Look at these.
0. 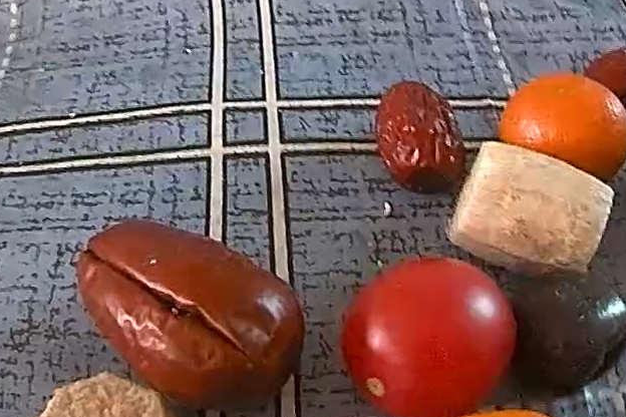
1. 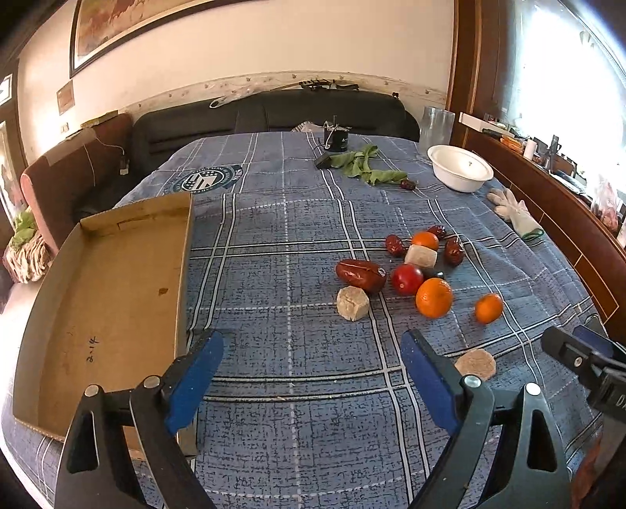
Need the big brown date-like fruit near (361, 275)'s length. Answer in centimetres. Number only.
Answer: 4.7
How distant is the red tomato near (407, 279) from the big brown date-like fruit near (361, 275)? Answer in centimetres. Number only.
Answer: 4.4
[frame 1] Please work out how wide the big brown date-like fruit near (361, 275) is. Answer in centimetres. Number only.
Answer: 2.6
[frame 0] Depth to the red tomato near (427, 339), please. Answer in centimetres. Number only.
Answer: 10.0
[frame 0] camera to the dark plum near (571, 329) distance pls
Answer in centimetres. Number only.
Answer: 10.9
